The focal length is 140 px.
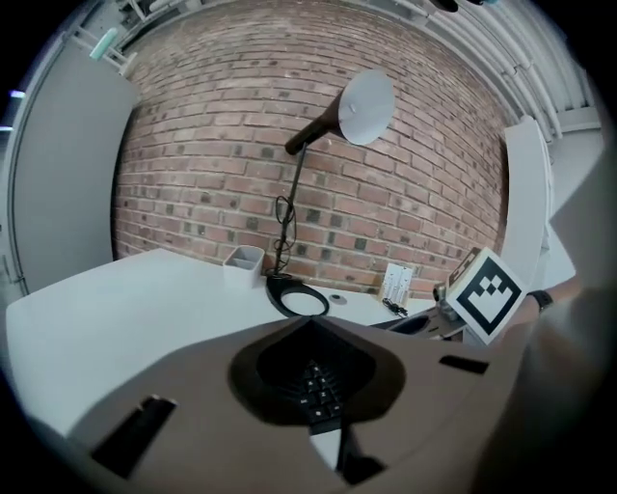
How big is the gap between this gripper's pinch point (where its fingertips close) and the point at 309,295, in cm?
32.5

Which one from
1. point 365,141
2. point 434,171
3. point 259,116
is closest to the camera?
point 365,141

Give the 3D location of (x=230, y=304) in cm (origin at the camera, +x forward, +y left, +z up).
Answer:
(29.7, 18.2, -13.4)

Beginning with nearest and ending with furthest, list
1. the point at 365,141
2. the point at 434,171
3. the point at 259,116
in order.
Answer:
the point at 365,141 → the point at 259,116 → the point at 434,171

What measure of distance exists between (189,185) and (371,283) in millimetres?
769

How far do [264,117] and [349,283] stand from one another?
2.159 ft

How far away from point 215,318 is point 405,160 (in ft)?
2.40

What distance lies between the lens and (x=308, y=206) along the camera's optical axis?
0.46 metres

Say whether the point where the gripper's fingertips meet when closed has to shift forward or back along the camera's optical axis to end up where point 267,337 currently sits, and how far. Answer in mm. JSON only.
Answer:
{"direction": "back", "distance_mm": 39}

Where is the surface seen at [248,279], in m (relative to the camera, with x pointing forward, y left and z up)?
(0.368, 0.166, -0.089)

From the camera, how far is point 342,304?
1.330ft

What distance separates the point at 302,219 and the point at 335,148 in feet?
0.86

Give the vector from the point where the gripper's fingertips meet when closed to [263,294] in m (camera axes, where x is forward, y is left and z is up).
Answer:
(0.260, 0.133, -0.078)

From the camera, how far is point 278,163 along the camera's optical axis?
16.63 inches

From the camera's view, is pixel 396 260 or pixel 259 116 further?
pixel 396 260

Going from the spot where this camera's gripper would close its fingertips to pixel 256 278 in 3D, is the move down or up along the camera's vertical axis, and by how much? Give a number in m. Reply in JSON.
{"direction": "down", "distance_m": 0.043}

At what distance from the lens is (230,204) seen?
0.44 metres

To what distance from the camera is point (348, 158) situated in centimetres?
42.7

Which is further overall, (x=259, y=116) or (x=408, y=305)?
(x=408, y=305)

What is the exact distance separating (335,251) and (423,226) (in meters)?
0.38

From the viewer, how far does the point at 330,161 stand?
42.8 cm

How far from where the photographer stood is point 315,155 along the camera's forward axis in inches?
16.61

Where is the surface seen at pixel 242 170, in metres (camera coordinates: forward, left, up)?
(0.420, 0.222, 0.249)

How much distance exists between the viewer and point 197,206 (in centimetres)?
43.4

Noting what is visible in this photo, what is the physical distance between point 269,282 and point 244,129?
0.51m

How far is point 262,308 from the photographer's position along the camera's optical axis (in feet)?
1.04

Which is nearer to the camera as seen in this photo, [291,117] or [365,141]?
[365,141]
